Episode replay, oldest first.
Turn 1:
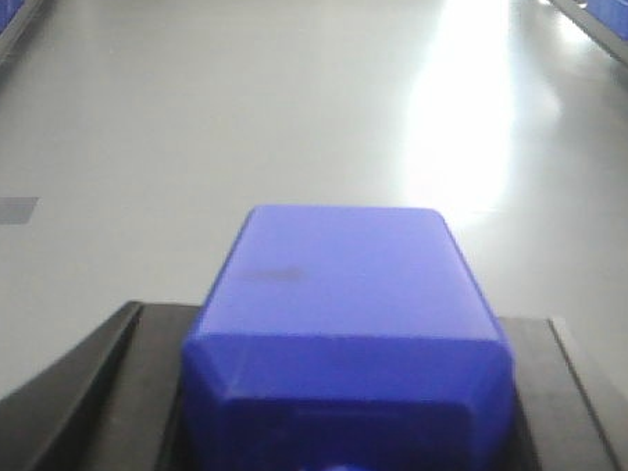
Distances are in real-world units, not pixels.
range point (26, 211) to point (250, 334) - 6 feet
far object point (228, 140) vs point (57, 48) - point (57, 48)
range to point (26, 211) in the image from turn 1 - 6 feet
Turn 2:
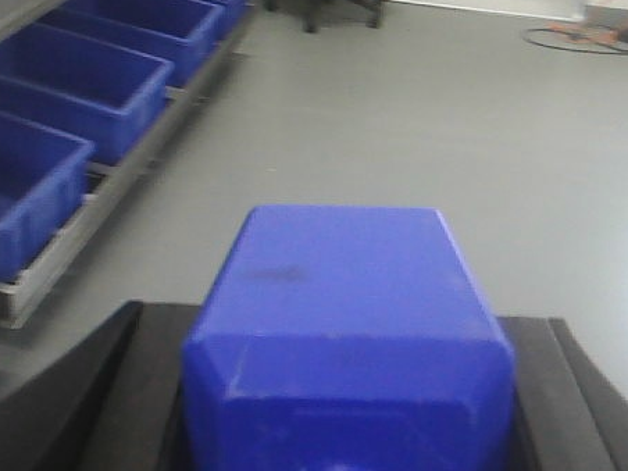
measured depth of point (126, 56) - 6 feet
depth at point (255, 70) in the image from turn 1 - 9 feet
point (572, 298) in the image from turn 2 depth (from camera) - 6 feet
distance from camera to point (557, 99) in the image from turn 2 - 9 feet
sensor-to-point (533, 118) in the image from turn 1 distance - 8 feet
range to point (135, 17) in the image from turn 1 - 11 feet
